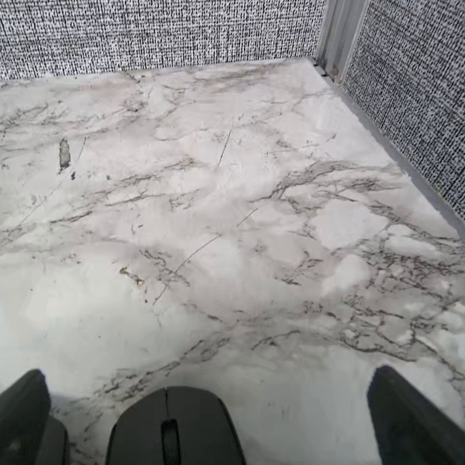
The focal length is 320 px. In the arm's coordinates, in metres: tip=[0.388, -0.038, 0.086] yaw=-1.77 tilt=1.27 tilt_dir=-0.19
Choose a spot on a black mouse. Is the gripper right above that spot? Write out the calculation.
Black mouse: at (174, 451)
Going straight down, the gripper lands at: (204, 439)
Gap right in the picture ≈ -0.013 m
Gap up in the picture ≈ -0.004 m
Picture right, in the arm's axes = (cos(yaw), sin(yaw)) = (cos(-1.77), sin(-1.77)) = (-0.198, -0.980)
Picture up, in the arm's axes = (-sin(yaw), cos(yaw)) = (0.980, -0.198)
Move = gap right × picture right + gap up × picture up = -0.013 × (-0.198, -0.980) + (-0.004) × (0.980, -0.198) = (-0.001, 0.014) m
Target = tip + move = (0.388, -0.038) + (-0.001, 0.014) = (0.387, -0.024) m
Distance to move = √((-0.001)² + 0.014²) = 0.014 m
Lined up (within 0.02 m)? 0.014 < 0.02, so yes
